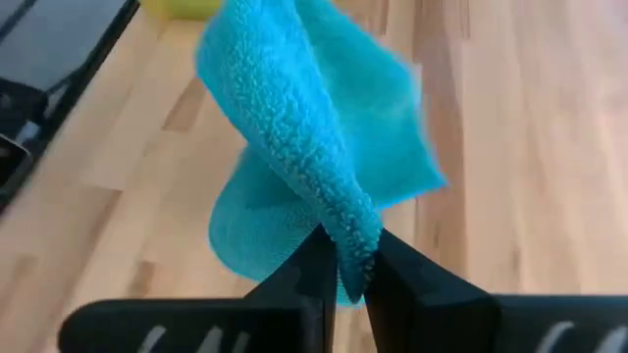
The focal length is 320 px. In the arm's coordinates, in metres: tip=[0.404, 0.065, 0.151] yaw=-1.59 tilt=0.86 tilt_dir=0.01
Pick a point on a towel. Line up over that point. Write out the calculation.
Towel: at (345, 227)
Where the gripper would land: (347, 231)
Error right in the image ≈ -0.002 m
Error up in the image ≈ -0.007 m
Image right, in the arm's axes = (cos(yaw), sin(yaw)) = (cos(-1.59), sin(-1.59)) = (-0.019, -1.000)
Image up, in the arm's axes = (-sin(yaw), cos(yaw)) = (1.000, -0.019)
Move = error right × image right + error up × image up = -0.002 × (-0.019, -1.000) + (-0.007) × (1.000, -0.019) = (-0.007, 0.002) m
Goal = tip + move = (0.404, 0.065) + (-0.007, 0.002) = (0.397, 0.067) m
Length of the move = √((-0.007)² + 0.002²) = 0.007 m
Lined up already (within 0.02 m)? 0.007 < 0.02, so yes
